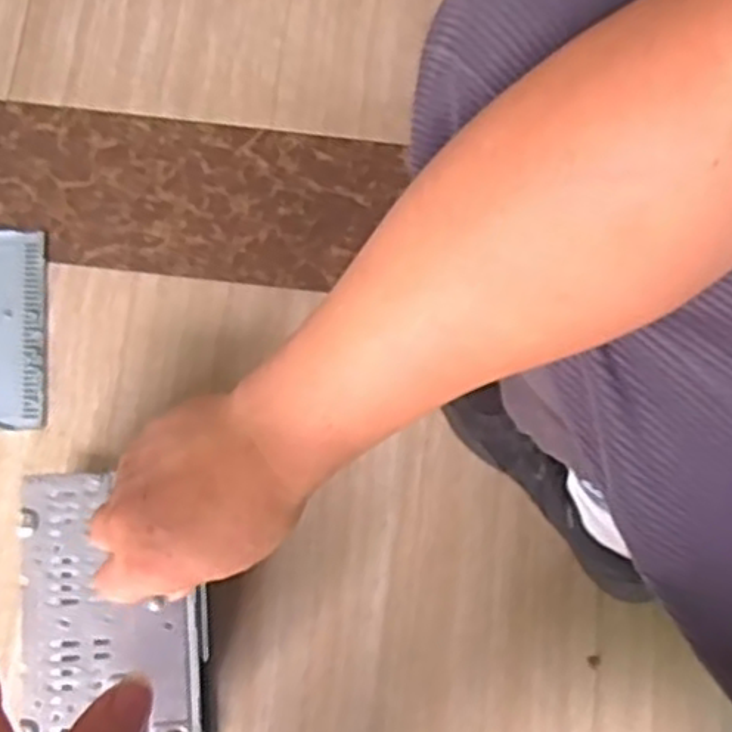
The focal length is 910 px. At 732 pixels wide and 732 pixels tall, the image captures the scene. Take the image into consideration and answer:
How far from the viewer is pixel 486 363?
13.43 inches

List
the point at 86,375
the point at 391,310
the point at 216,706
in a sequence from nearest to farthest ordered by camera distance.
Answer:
1. the point at 391,310
2. the point at 216,706
3. the point at 86,375

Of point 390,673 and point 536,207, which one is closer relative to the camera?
point 536,207

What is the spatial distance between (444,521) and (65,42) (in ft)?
1.870

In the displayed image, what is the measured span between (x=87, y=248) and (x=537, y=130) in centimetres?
59.3

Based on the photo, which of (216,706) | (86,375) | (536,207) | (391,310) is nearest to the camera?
(536,207)

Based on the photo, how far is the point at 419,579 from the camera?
72.6 cm

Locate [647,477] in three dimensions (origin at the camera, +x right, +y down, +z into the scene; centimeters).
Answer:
(12.6, 5.1, 40.8)

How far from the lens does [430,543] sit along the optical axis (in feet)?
2.412

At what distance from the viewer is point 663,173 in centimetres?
27.8

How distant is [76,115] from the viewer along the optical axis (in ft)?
2.778

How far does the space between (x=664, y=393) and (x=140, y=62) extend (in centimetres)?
65.1

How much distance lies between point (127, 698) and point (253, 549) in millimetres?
147

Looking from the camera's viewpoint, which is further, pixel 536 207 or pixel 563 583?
pixel 563 583

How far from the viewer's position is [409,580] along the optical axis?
72.5 centimetres

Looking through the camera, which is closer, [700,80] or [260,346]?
[700,80]

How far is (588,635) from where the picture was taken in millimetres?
717

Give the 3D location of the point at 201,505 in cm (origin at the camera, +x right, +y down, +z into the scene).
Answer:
(-7.2, 6.2, 39.3)

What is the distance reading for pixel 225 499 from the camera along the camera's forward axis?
0.392 meters

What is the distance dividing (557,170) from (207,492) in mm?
201

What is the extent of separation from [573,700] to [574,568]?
102 millimetres

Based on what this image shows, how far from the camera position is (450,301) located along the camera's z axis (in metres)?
0.327

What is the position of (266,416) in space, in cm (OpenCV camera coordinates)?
(-4.1, 2.1, 37.4)
